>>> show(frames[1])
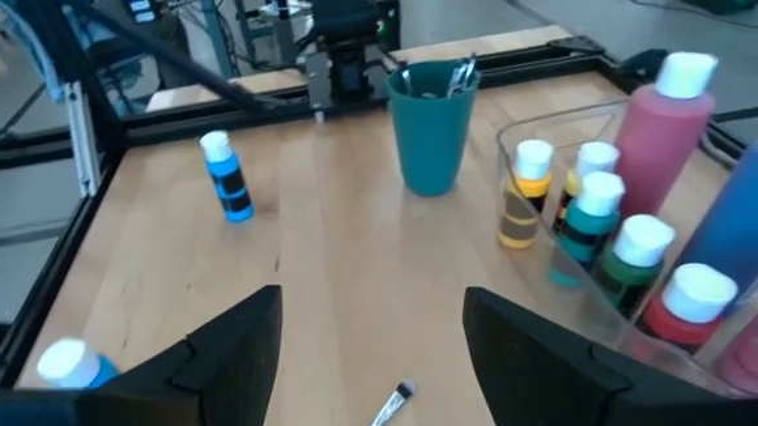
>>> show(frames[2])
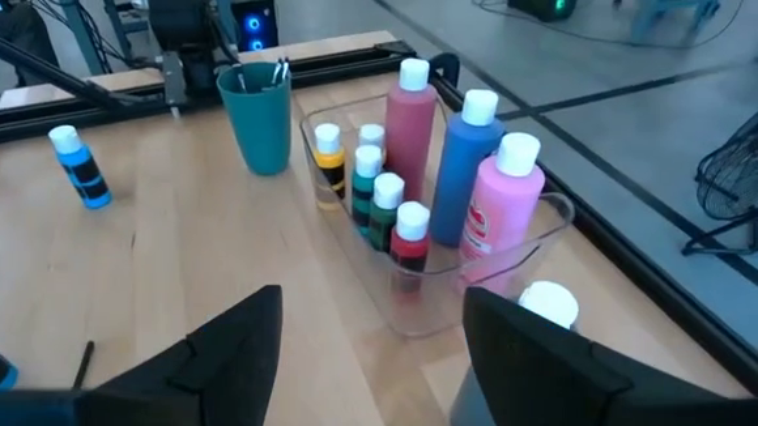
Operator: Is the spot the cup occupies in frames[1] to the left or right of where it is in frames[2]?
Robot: Right
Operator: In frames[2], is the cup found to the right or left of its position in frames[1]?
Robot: Left
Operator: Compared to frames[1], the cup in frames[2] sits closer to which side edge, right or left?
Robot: Left
